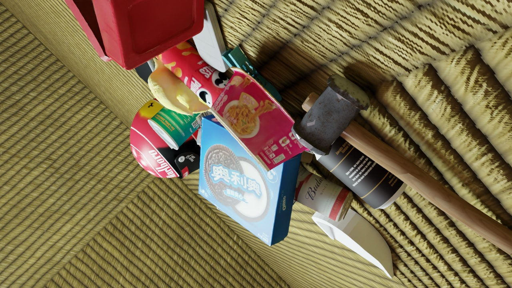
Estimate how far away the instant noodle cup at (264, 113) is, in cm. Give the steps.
Endpoints: (224, 86), (292, 158)
Real size ~ 15.7 cm
Size in pixels = sqrt((292 - 224)**2 + (158 - 86)**2) = 99 px
Focal length ~ 370 px
Distance from the camera = focal length * real size / size in pixels = 370 * 15.7 / 99 = 58.7 cm
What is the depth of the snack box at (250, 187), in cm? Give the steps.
Endpoints: (203, 117), (282, 240)
Real size ~ 30.1 cm
Size in pixels = sqrt((282 - 203)**2 + (240 - 117)**2) = 146 px
Distance from the camera = focal length * real size / size in pixels = 370 * 30.1 / 146 = 76.3 cm
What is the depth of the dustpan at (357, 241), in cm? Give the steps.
Endpoints: (312, 216), (393, 271)
Real size ~ 23.7 cm
Size in pixels = sqrt((393 - 312)**2 + (271 - 216)**2) = 98 px
Distance from the camera = focal length * real size / size in pixels = 370 * 23.7 / 98 = 89.5 cm
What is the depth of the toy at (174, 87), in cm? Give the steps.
Endpoints: (155, 60), (207, 110)
Real size ~ 15.8 cm
Size in pixels = sqrt((207 - 155)**2 + (110 - 60)**2) = 72 px
Distance from the camera = focal length * real size / size in pixels = 370 * 15.8 / 72 = 81.2 cm
